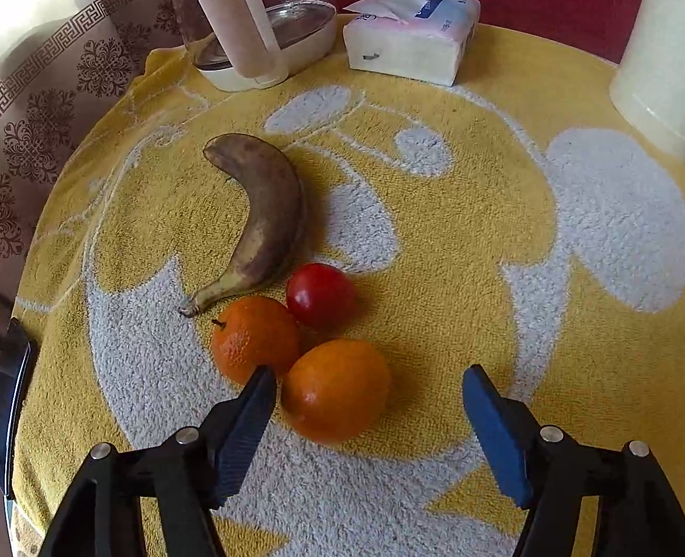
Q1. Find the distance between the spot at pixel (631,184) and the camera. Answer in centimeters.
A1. 15.3 cm.

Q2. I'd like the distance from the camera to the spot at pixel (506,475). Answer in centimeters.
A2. 6.1 cm.

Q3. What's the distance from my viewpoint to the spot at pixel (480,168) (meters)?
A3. 0.172 m.

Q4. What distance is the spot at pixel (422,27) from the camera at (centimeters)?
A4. 18.3 cm.

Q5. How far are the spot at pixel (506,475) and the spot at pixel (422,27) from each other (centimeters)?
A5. 26.6 cm.

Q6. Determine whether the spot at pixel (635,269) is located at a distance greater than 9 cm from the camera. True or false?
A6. True.

